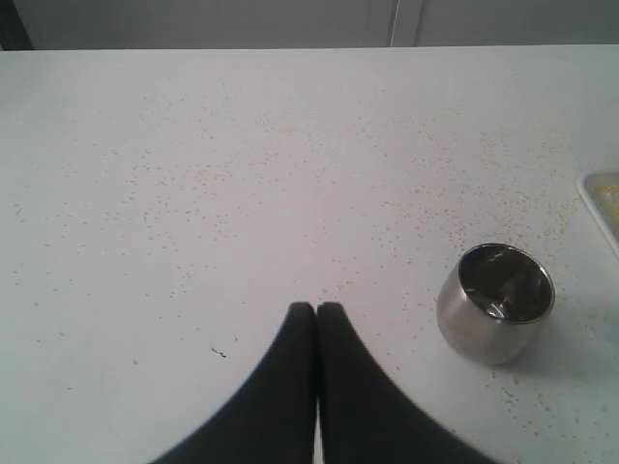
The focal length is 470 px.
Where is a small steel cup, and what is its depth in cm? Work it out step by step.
Position in the image: (495, 300)
Edges: (458, 351), (527, 254)
Size in pixels = sqrt((527 - 458)^2 + (351 - 254)^2) = 119 px
True size: about 9.0 cm
Distance from the camera = focal length * true size / size in pixels = 470 * 9.0 / 119 = 35.5 cm
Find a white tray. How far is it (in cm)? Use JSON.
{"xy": [598, 188], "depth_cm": 49.4}
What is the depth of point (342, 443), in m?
0.063
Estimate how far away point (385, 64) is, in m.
0.649
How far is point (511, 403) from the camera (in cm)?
35.3
